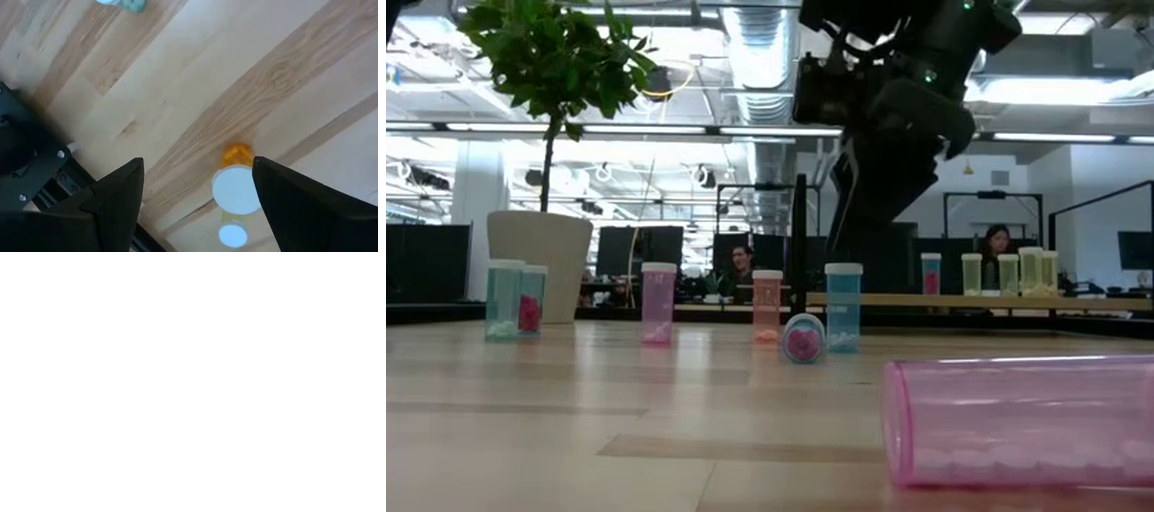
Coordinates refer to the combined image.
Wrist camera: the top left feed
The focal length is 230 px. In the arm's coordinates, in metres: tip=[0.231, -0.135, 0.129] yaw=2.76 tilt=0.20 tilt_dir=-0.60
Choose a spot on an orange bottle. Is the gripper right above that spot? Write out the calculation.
Orange bottle: pixel (236, 183)
Going straight down, the gripper lands at: (212, 107)
Offset right in the image ~ 0.025 m
Offset up in the image ~ -0.049 m
Image right, in the arm's axes = (cos(yaw), sin(yaw)) = (cos(2.76), sin(2.76)) = (-0.928, 0.372)
Image up, in the arm's axes = (-sin(yaw), cos(yaw)) = (-0.372, -0.928)
Move = offset right * image right + offset up * image up = 0.025 * (-0.928, 0.372) + (-0.049) * (-0.372, -0.928) = (-0.005, 0.055) m
Target = tip + move = (0.231, -0.135) + (-0.005, 0.055) = (0.226, -0.080) m
Distance to move = sqrt((-0.005)**2 + 0.055**2) = 0.055 m
Lined up (within 0.02 m)? 0.055 >= 0.02, so no
